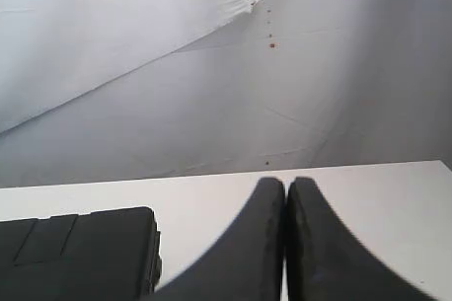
For alignment with the case at (53, 278), what lateral step should the arm take? Answer in cm. Digits only. Positive means right.
-18.3
Up or down in my own frame, to aim at the case at (53, 278)?
down
How far must you still advance to be level with the case at (53, 278)? Answer in cm. Digits only.
22.6
